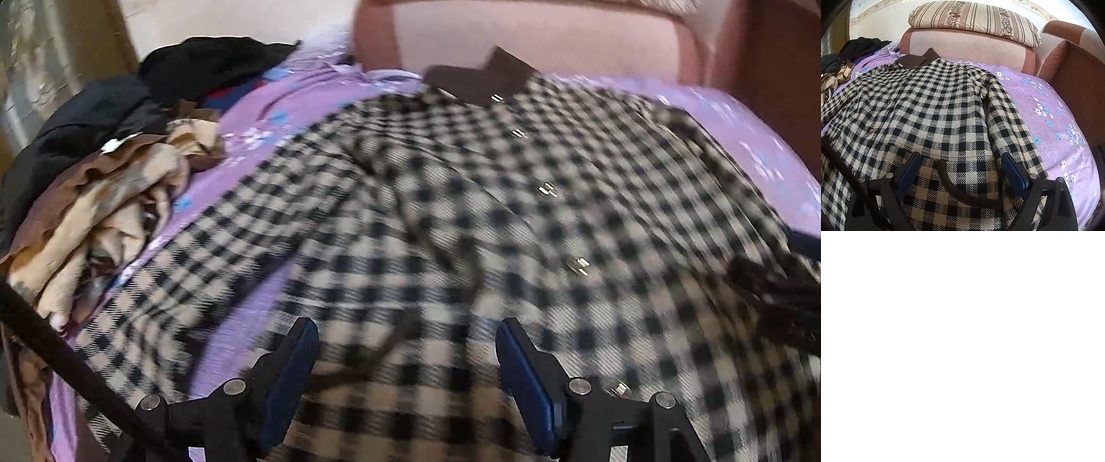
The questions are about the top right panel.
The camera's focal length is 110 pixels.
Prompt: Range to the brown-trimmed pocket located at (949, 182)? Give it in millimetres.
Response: roughly 121 mm

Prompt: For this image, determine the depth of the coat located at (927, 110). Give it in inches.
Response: roughly 8 in

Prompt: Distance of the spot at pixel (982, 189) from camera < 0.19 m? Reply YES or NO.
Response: YES

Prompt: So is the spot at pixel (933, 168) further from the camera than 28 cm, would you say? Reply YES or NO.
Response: NO

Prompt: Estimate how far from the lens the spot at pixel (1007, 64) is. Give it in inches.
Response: roughly 19 in

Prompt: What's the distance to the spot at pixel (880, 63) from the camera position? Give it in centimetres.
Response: roughly 39 cm

